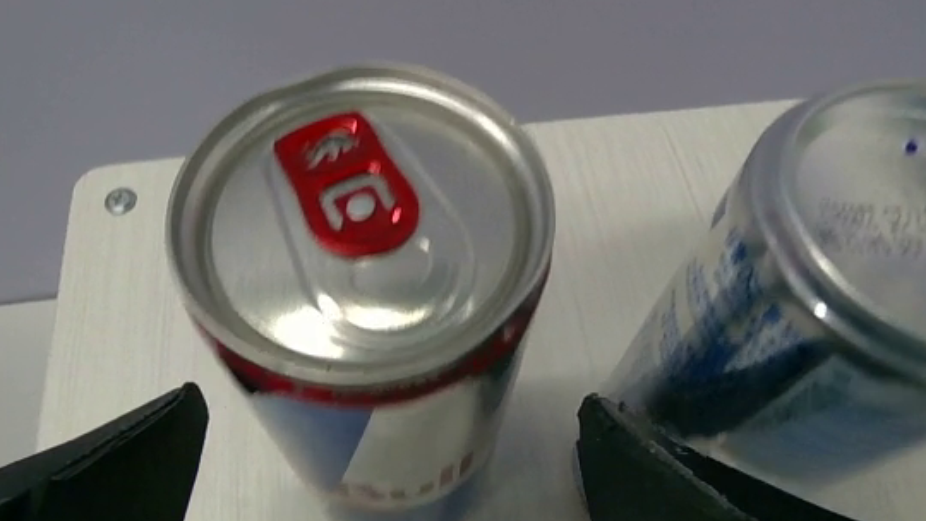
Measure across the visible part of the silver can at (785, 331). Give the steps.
Real size ≈ 5.6 cm
Edges: (785, 113), (785, 463)
Size in pixels = 463 - 113 = 350 px
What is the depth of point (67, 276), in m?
0.242
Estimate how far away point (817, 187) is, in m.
0.092
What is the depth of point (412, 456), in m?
0.105
